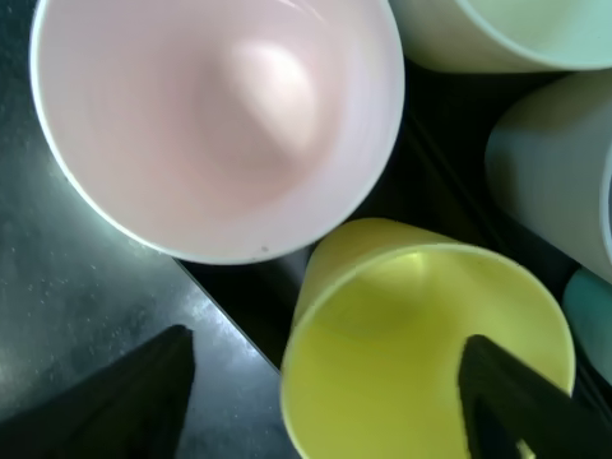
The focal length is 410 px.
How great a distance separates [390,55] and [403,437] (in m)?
0.107

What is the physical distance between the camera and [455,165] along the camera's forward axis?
0.175 metres

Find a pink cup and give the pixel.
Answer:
(218, 115)

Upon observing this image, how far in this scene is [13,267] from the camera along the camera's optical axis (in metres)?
0.179

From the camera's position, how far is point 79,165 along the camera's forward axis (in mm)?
89

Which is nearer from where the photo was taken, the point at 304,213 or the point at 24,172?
the point at 304,213

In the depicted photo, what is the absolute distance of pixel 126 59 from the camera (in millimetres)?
103

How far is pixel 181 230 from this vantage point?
0.094 meters

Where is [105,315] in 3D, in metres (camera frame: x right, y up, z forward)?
(-0.091, -0.039, 0.186)

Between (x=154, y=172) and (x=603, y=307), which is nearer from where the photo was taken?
(x=154, y=172)

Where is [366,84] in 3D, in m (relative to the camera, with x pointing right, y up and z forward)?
(0.015, 0.035, 0.100)

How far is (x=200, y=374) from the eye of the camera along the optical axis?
194mm

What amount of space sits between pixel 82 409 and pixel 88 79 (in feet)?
0.231

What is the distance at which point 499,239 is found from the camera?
18.2 cm

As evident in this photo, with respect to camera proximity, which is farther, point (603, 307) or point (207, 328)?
point (207, 328)

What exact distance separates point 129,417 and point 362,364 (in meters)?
0.099

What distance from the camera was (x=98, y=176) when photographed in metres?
0.091

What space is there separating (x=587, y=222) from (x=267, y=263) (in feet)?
0.390
